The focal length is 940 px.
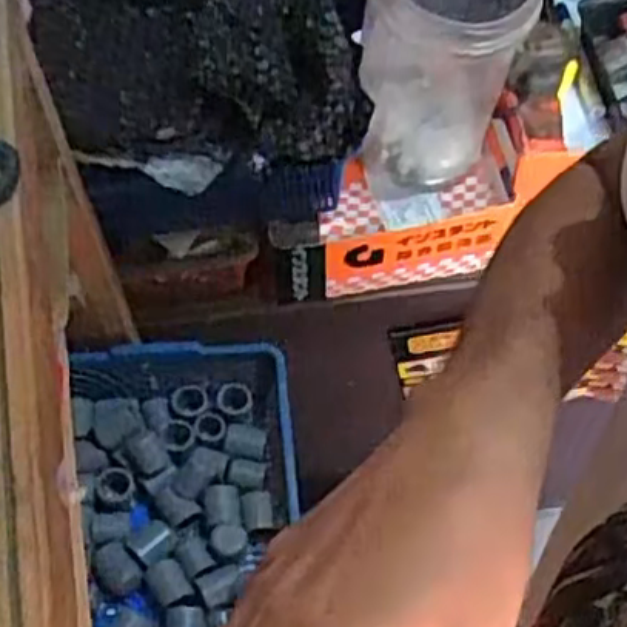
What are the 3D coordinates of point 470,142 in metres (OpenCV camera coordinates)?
(0.149, -0.157, 0.906)

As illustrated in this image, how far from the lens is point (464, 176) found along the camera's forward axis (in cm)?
93.5

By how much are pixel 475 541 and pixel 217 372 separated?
630 mm

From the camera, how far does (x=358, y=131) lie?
0.75 m

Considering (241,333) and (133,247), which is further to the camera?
(241,333)

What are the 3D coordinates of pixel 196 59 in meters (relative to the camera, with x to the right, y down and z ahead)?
(-0.090, -0.198, 0.804)

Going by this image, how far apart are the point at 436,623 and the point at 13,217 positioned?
11.26 inches

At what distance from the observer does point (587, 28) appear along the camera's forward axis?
0.94 meters

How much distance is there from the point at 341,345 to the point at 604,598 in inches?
27.74

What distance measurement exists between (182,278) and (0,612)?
0.58 m

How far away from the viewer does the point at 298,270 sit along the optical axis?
2.998 ft

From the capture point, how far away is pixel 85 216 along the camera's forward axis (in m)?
0.76

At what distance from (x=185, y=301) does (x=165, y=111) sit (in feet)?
0.67

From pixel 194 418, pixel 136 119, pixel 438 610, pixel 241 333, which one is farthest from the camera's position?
pixel 241 333

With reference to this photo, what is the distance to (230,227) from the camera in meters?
0.87

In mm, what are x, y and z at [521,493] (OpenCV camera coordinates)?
(66, 57, 291)

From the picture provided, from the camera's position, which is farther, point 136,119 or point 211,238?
point 211,238

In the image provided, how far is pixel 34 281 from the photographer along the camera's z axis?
17.74 inches

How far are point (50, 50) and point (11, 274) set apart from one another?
17.99 inches

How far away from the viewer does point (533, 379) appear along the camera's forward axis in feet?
1.06

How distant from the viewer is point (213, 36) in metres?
0.81

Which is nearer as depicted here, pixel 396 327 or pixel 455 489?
pixel 455 489

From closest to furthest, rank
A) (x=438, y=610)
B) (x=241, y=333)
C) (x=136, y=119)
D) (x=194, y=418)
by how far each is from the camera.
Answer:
(x=438, y=610), (x=136, y=119), (x=194, y=418), (x=241, y=333)
